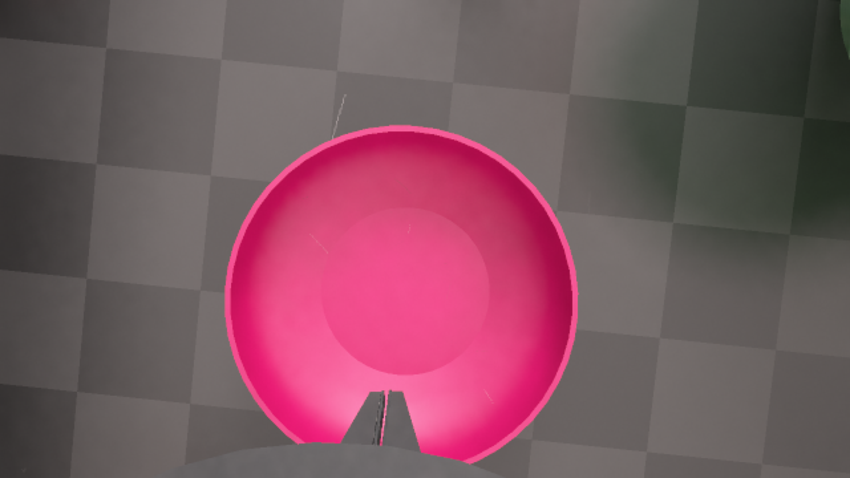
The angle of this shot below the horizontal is 89 degrees.
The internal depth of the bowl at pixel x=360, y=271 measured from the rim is 3.0 centimeters.
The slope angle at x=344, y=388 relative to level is 32 degrees.
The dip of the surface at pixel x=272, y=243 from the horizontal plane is 49 degrees.
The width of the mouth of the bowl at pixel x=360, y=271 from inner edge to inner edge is 12.6 centimeters.
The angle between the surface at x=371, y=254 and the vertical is 90 degrees.
